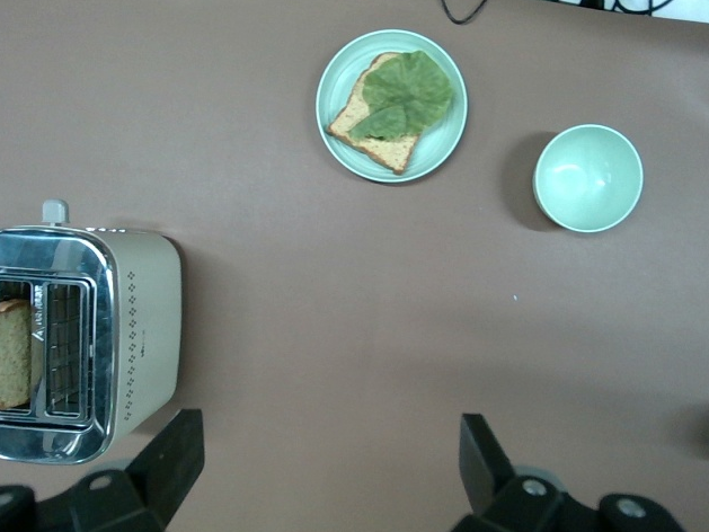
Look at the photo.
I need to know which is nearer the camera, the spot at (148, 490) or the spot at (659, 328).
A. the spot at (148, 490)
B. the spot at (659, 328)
A.
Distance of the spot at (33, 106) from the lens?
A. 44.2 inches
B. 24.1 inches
B.
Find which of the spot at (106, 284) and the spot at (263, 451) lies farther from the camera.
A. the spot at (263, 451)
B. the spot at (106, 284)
A.
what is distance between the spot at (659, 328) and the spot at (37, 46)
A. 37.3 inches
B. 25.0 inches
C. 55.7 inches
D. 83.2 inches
A.
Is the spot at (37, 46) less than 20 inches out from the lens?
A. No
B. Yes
A.
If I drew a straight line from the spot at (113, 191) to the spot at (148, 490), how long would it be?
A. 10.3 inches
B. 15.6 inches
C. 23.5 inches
C.
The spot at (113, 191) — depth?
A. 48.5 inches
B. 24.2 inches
B.
